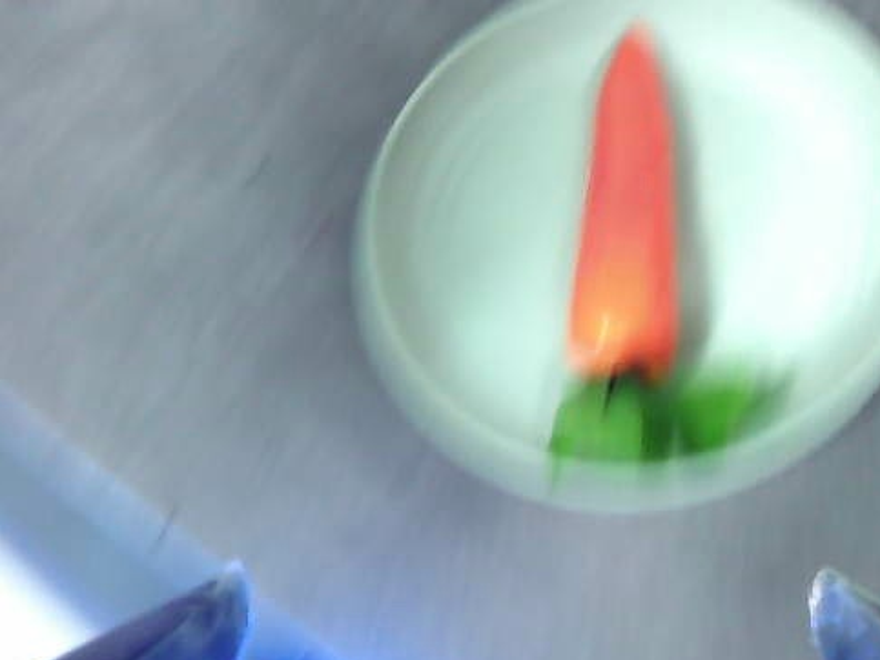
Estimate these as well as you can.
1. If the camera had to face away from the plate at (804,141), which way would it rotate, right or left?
Left.
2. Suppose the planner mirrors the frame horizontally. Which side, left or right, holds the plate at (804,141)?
Left.
